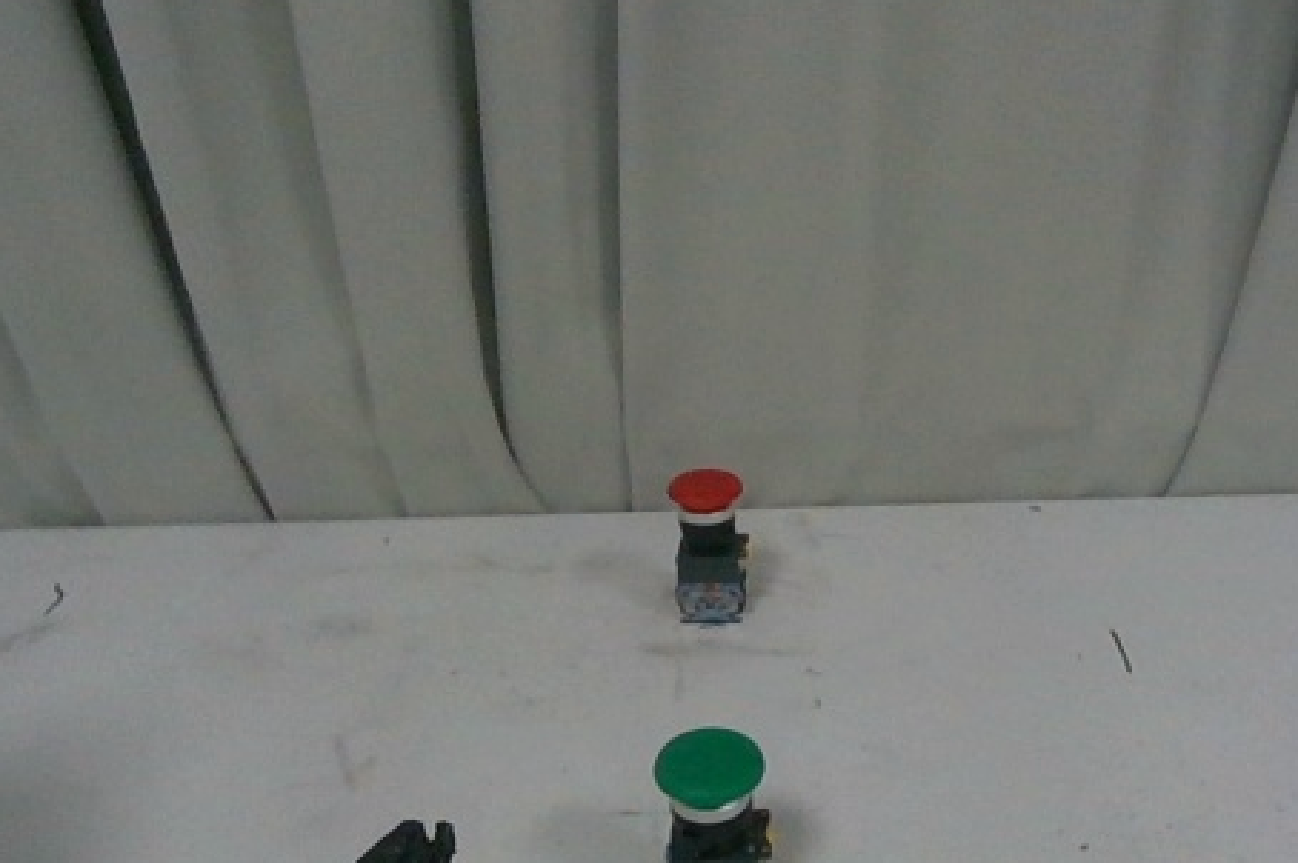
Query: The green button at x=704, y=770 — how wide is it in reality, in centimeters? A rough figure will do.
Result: 4
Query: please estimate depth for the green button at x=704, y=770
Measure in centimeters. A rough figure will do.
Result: 39
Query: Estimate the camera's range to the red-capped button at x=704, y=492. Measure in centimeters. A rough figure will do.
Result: 57
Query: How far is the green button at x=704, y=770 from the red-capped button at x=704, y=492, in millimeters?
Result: 212
